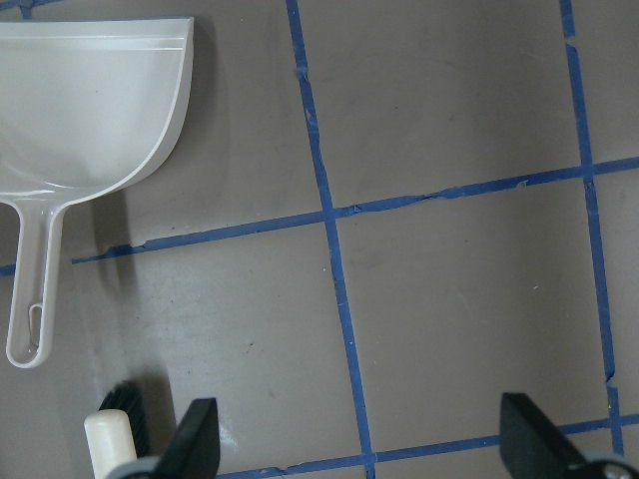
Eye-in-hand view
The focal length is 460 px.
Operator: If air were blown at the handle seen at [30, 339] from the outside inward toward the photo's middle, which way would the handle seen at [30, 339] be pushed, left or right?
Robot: right
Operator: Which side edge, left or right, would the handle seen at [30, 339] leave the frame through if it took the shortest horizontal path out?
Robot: left
